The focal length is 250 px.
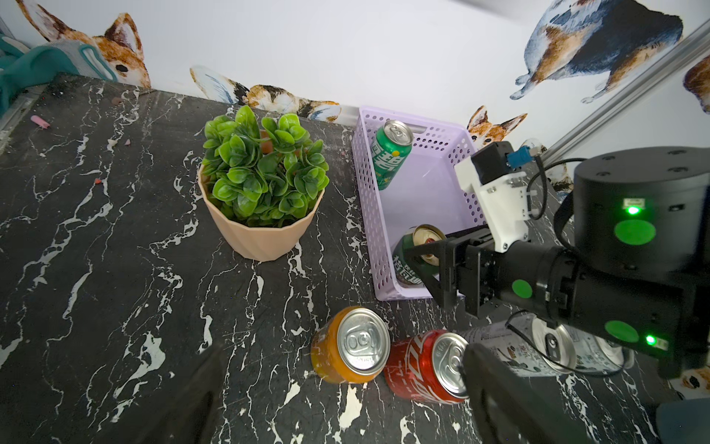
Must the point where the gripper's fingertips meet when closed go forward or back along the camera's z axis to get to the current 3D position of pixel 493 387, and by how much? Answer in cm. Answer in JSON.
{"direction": "back", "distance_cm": 1.7}

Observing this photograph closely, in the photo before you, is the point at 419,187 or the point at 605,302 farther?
the point at 419,187

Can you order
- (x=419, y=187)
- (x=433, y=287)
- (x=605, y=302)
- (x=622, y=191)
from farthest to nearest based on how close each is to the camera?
1. (x=419, y=187)
2. (x=433, y=287)
3. (x=605, y=302)
4. (x=622, y=191)

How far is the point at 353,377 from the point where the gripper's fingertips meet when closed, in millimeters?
158

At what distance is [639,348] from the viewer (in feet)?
0.561

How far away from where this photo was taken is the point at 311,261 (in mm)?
380

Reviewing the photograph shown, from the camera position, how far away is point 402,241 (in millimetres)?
323

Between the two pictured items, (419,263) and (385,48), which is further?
(385,48)

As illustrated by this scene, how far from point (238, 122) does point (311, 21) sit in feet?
0.875

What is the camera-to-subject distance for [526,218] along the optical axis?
0.749ft

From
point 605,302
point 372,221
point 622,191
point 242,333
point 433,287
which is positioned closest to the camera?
point 622,191

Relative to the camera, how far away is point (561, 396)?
39.0 centimetres

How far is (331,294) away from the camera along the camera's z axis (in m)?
0.365

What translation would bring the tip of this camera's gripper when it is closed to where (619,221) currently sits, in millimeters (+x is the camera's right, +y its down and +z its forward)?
(170, -48, 60)

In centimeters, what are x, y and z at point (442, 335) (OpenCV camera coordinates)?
(10.0, 11.8, 26.2)

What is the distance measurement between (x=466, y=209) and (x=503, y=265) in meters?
0.330

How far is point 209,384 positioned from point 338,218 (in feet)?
1.171

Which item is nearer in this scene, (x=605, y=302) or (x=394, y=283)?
(x=605, y=302)

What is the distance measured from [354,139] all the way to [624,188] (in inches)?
16.38

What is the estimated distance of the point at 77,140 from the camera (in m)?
0.367

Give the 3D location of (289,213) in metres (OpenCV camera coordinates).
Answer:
(-0.067, -0.003, 0.286)

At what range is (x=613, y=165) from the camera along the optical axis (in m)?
0.166

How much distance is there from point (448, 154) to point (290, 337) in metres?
0.485

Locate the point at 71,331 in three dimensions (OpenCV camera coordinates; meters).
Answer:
(-0.293, 0.115, 0.264)

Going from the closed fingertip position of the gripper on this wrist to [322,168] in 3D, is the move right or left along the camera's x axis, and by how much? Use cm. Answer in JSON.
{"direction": "left", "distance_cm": 2.8}

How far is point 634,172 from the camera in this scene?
0.508 ft

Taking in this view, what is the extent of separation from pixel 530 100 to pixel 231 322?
0.739m
